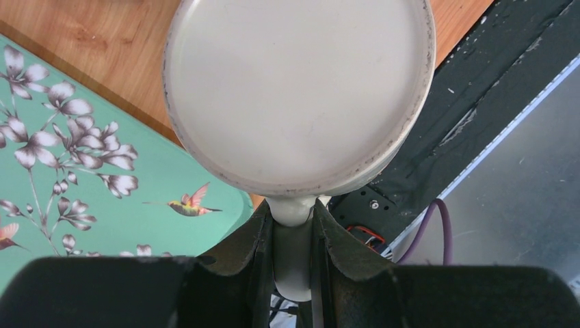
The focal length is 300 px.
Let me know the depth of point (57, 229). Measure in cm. Somewhere near 32.4 centimetres.
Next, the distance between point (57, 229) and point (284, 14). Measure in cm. Looks like 36.4 centimetres.
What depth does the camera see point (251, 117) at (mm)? Its depth is about 102 millimetres.
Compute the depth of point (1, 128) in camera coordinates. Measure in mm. It's about 271 millimetres away.
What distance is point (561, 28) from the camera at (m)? 0.302 metres or so.
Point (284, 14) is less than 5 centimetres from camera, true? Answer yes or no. no
